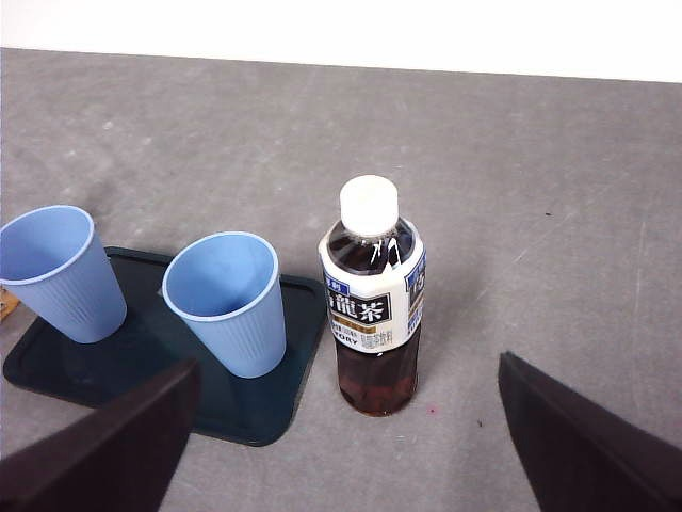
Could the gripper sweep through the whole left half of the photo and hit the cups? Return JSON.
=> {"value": "yes"}
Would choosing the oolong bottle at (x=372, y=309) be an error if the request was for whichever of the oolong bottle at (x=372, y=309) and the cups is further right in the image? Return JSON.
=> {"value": "no"}
